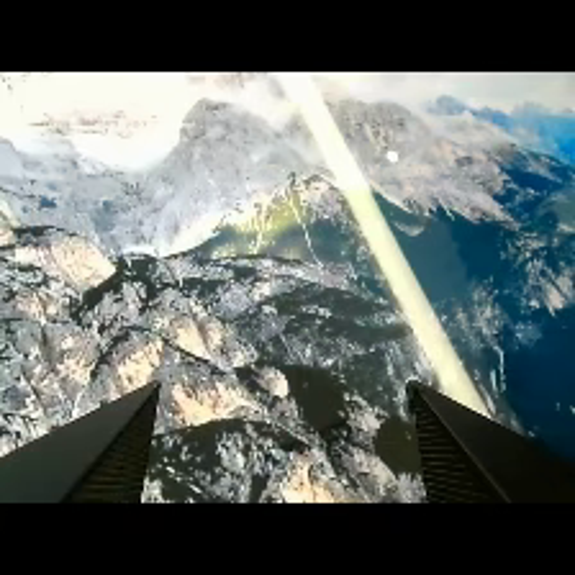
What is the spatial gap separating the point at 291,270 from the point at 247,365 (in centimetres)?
11.2

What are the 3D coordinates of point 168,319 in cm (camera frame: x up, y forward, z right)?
(-1.8, 51.0, -8.2)

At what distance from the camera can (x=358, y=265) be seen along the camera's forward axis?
23.96 inches

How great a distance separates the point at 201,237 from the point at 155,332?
4.32 inches

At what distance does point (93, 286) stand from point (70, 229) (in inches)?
2.29

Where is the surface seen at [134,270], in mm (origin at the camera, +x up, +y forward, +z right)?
(23, 524, -113)

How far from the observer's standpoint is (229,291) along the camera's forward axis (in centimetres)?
54.4

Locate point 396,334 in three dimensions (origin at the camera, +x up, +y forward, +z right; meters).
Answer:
(-0.036, 0.584, 0.122)

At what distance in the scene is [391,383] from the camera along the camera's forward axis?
0.556 meters

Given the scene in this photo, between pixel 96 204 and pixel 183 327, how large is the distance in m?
0.139

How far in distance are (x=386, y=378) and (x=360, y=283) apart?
9.8 cm

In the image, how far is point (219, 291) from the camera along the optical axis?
541mm

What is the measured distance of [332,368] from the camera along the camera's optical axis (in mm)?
542

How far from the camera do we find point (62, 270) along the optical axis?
50.1cm

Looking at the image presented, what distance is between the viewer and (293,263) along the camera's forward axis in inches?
23.00

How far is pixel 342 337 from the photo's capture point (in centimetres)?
56.2

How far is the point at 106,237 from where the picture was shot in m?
0.531

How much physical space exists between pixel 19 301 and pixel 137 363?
0.103 m
